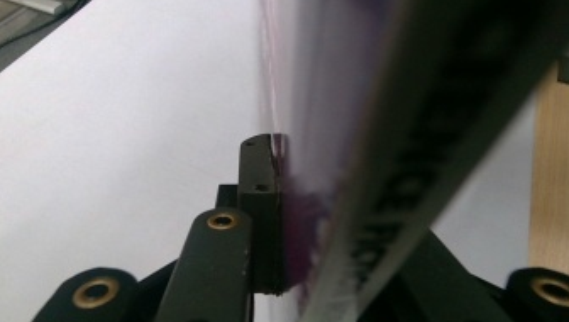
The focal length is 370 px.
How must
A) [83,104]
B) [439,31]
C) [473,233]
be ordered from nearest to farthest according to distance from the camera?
[439,31]
[473,233]
[83,104]

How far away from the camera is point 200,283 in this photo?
0.057 meters

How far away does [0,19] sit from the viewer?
1.432 meters

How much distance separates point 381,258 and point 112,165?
29.6cm

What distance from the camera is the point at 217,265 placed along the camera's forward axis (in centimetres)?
6.2

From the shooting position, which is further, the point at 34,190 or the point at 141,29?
the point at 141,29

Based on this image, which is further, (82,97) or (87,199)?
(82,97)

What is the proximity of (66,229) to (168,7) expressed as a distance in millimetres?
298

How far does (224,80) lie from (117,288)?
32.8 cm

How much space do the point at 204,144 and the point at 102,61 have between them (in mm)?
164

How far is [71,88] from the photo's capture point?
0.354 meters

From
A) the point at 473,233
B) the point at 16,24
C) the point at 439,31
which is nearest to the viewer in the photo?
the point at 439,31

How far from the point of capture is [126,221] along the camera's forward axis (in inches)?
10.66

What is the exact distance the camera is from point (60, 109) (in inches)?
13.26

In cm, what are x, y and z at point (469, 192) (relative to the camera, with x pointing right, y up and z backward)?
(14.6, -2.5, -29.7)

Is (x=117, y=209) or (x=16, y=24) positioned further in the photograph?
(x=16, y=24)

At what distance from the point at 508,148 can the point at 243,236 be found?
32.5 cm

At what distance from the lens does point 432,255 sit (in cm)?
6.7

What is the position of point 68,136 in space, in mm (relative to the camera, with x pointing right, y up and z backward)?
(-194, 22, -318)

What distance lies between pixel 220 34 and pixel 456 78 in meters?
0.414

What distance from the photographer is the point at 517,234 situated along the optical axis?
27.7 centimetres

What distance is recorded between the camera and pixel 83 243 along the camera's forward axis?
25.8 centimetres

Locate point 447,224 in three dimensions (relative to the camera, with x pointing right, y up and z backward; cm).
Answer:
(12.2, -4.8, -27.9)
